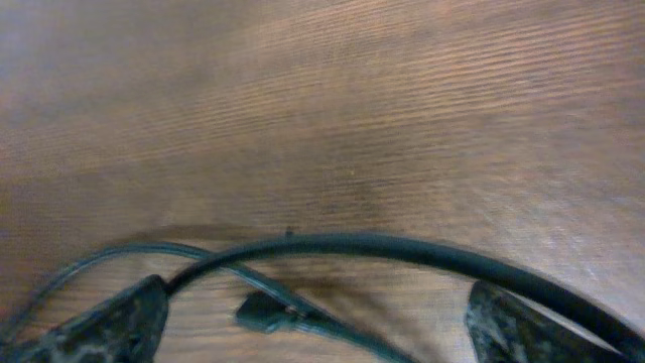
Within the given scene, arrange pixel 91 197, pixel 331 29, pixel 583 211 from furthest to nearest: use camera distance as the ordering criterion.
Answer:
pixel 91 197 > pixel 331 29 > pixel 583 211

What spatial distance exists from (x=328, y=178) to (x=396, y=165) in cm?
3.1

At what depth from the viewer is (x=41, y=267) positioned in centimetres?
18.3

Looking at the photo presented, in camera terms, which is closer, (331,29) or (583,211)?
(583,211)

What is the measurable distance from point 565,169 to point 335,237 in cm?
9.8

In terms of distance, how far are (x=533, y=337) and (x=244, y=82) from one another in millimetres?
152

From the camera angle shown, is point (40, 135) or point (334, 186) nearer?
point (334, 186)

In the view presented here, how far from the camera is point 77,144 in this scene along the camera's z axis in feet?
0.61

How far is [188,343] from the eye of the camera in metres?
0.16

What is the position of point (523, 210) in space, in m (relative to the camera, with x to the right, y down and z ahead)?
(0.083, 0.012, 0.132)

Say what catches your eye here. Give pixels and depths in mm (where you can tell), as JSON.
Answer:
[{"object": "small plug", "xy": [268, 313], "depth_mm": 149}, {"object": "cable", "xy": [352, 245]}]

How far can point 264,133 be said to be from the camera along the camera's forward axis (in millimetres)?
160

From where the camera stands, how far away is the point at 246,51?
6.54 inches

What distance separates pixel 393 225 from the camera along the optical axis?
0.14m

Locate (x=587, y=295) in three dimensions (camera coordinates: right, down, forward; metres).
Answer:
(0.103, 0.045, 0.125)

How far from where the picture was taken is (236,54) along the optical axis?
0.549 feet

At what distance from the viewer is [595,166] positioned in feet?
0.42

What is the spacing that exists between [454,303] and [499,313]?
0.06 metres
